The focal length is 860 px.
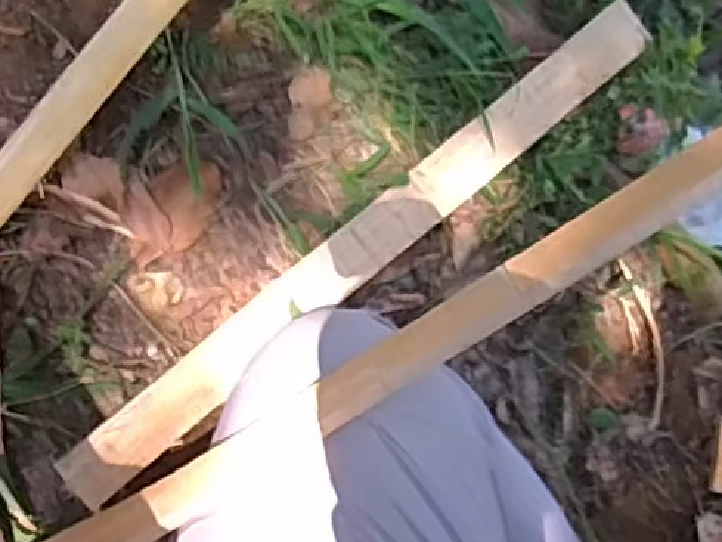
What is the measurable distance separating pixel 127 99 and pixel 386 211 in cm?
23.5

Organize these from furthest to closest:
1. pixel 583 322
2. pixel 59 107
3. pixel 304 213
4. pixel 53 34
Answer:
pixel 583 322
pixel 304 213
pixel 53 34
pixel 59 107

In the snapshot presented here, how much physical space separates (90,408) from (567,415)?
1.455 ft

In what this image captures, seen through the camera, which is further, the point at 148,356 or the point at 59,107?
the point at 148,356

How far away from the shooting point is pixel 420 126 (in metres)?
0.788

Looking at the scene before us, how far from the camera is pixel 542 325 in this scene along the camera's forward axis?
32.32 inches

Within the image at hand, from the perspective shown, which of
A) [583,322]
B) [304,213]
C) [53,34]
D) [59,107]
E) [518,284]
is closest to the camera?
[518,284]

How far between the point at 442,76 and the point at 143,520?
472mm

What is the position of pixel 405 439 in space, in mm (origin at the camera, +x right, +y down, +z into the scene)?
(28, 108, 554)

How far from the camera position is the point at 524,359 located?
0.809 meters

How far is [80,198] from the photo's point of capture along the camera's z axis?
677 millimetres

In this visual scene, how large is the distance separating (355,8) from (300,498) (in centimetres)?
40.7

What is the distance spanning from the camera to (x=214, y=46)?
2.366ft

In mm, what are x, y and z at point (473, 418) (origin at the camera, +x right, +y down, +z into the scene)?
(79, 104, 608)

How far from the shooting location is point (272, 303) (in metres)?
0.692

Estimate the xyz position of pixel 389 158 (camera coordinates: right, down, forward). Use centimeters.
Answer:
(2.5, -10.1, 77.3)

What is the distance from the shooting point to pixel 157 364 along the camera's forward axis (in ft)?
2.261

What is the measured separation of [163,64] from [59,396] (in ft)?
0.916

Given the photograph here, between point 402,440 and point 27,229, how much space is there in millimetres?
340

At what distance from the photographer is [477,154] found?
787 millimetres

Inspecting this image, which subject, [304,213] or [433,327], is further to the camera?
[304,213]

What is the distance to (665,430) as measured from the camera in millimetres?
911

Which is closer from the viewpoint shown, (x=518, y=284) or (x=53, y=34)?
(x=518, y=284)
